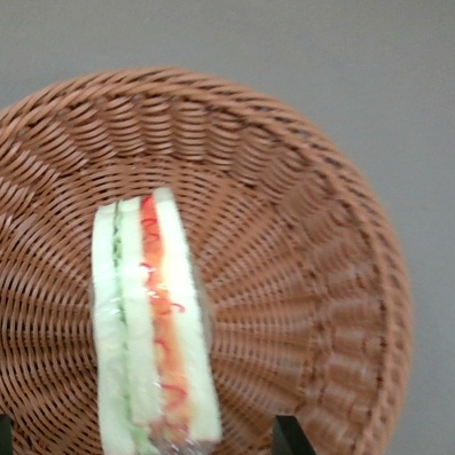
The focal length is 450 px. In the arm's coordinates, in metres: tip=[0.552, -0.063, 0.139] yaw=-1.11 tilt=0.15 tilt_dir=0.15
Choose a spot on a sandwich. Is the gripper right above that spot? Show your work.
Sandwich: at (150, 344)
Spot straight below the gripper: (146, 412)
Offset right in the image: about 0.002 m
Offset up in the image: about 0.026 m
Image right, in the arm's axes = (cos(yaw), sin(yaw)) = (cos(-1.11), sin(-1.11)) = (0.445, -0.896)
Image up, in the arm's axes = (-sin(yaw), cos(yaw)) = (0.896, 0.445)
Move = offset right * image right + offset up * image up = 0.002 * (0.445, -0.896) + 0.026 * (0.896, 0.445) = (0.024, 0.010) m
Target = tip + move = (0.552, -0.063) + (0.024, 0.010) = (0.576, -0.053) m
Distance to move = sqrt(0.024^2 + 0.010^2) = 0.026 m
Lined up (within 0.02 m)? 0.026 >= 0.02, so no
